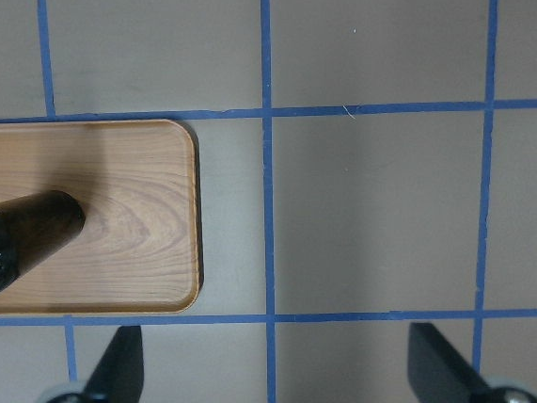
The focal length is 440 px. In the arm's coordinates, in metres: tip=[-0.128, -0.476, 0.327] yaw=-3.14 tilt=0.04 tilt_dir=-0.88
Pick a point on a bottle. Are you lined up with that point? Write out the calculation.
Bottle: pixel (1, 238)
Spot straight below the gripper: (258, 203)
Gap right in the image ≈ -0.210 m
Gap up in the image ≈ -0.003 m
Image right, in the arm's axes = (cos(yaw), sin(yaw)) = (cos(-3.14), sin(-3.14)) = (-1.000, -0.002)
Image up, in the arm's axes = (-sin(yaw), cos(yaw)) = (0.002, -1.000)
Move = gap right * image right + gap up * image up = -0.210 * (-1.000, -0.002) + (-0.003) * (0.002, -1.000) = (0.210, 0.003) m
Goal = tip + move = (-0.128, -0.476) + (0.210, 0.003) = (0.082, -0.473) m
Length of the move = sqrt(0.210^2 + 0.003^2) = 0.210 m
Lined up (within 0.02 m)? 0.210 >= 0.02, so no
